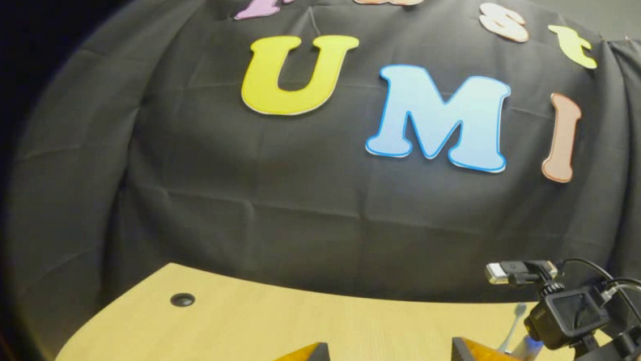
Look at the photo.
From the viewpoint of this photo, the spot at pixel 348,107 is 73 centimeters away.
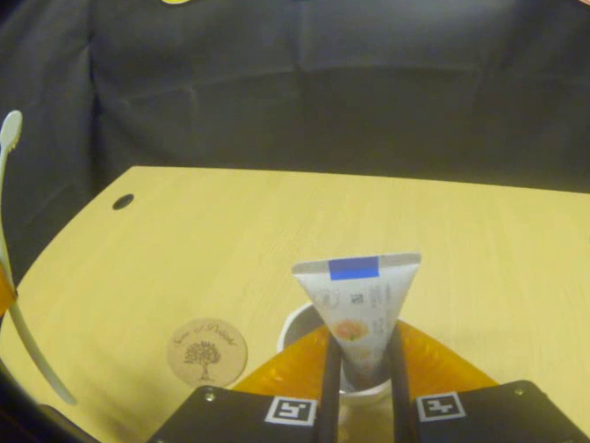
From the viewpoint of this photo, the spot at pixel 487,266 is 25 centimeters away.
